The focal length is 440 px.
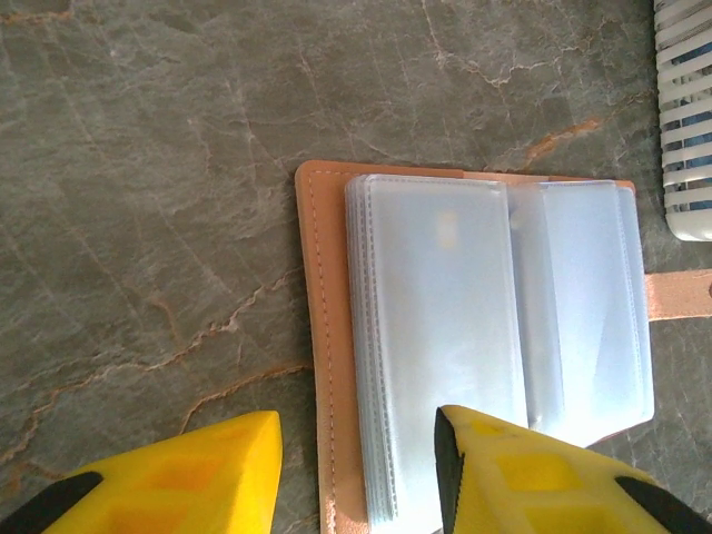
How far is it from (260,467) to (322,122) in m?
0.09

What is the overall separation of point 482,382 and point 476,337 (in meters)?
0.01

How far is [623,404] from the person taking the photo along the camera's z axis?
168mm

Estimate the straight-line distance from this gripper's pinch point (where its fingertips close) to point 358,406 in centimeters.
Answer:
2.1

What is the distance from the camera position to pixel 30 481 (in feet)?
0.28

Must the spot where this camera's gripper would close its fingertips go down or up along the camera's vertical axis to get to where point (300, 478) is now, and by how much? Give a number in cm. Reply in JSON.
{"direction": "down", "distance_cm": 2.0}

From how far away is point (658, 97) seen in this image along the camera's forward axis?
0.21 metres

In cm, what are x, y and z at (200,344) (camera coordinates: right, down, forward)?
(-3.5, 1.8, 10.3)

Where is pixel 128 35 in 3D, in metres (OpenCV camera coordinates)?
(-0.050, -0.053, 0.098)

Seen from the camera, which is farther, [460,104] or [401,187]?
[460,104]

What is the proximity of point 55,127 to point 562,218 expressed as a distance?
15.0cm

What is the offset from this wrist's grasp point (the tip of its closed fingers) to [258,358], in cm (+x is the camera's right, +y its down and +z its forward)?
(-2.4, -1.2, 1.6)

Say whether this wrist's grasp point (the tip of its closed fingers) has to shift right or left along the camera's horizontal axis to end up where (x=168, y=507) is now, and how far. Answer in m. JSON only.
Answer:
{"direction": "left", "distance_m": 0.026}

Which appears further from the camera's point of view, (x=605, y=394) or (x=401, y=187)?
(x=605, y=394)

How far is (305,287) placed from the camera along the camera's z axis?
11.6cm

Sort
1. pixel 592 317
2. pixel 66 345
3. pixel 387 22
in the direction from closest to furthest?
pixel 66 345 < pixel 387 22 < pixel 592 317

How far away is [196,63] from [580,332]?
149mm

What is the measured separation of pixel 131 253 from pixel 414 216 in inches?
2.77

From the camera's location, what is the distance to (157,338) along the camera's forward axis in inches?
3.86

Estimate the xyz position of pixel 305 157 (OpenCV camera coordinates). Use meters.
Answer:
(-0.012, -0.030, 0.118)

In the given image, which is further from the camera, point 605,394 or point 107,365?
point 605,394

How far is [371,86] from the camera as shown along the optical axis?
130mm

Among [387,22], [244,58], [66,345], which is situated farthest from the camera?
[387,22]

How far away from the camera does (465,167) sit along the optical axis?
5.79 inches

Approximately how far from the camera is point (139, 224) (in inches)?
3.83

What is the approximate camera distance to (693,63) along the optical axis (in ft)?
0.64

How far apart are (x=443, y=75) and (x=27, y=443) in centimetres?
14.8
